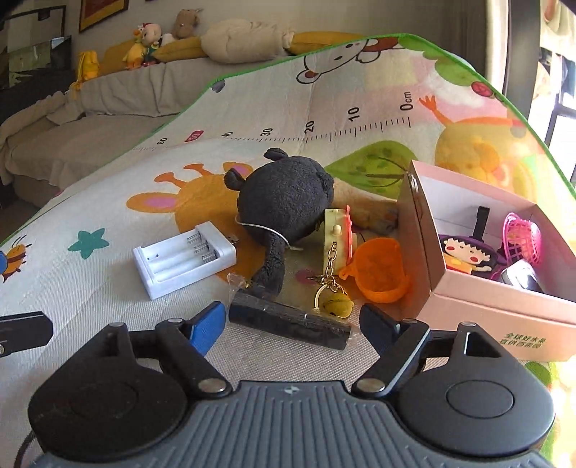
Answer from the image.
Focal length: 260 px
- distance camera to the pink box at 482,299: 12.4 centimeters
- greater camera distance (the black plush toy at 284,202, the spot at 326,108): The spot at 326,108
- less depth (the white battery charger at 184,261 vs the spot at 229,99): The white battery charger at 184,261
- the bell at 339,306 compared to the spot at 401,66, nearer: The bell at 339,306
- larger camera distance the orange cup at 382,275 or the spot at 253,149: The spot at 253,149
